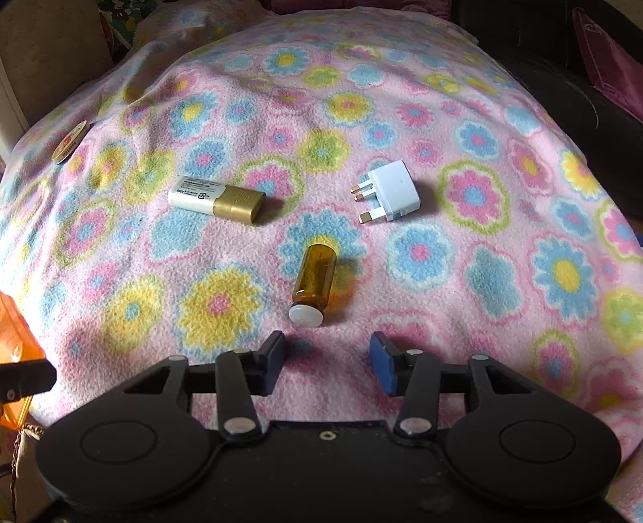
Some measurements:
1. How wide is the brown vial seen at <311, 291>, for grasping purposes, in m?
About 0.020 metres.
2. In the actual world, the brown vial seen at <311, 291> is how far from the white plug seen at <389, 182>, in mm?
About 98 millimetres.
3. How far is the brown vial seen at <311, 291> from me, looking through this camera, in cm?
About 16.6 centimetres.
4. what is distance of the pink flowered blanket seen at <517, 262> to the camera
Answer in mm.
About 191 millimetres.
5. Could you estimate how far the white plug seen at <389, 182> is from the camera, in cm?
About 20.4 centimetres.
